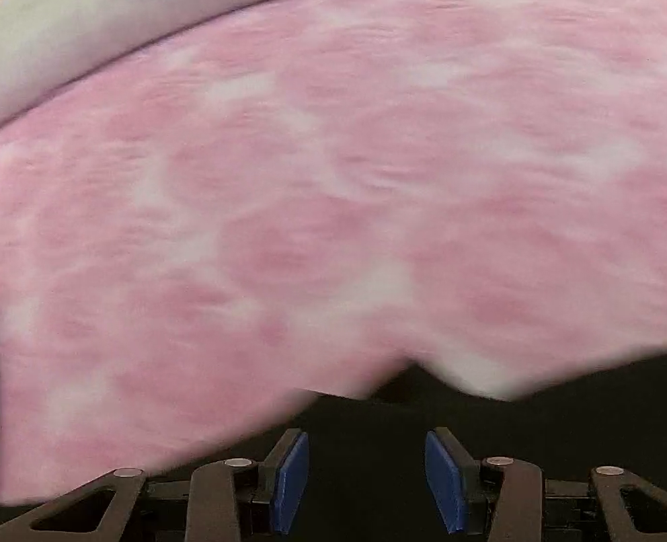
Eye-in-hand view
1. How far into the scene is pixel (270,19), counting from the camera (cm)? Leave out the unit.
49.0
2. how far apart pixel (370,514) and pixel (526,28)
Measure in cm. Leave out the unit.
39.8
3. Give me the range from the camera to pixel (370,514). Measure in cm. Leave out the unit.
16.3
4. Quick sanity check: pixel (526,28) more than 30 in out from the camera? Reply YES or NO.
NO.
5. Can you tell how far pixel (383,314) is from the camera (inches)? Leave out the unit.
9.7
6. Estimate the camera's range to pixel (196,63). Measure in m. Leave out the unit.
0.476
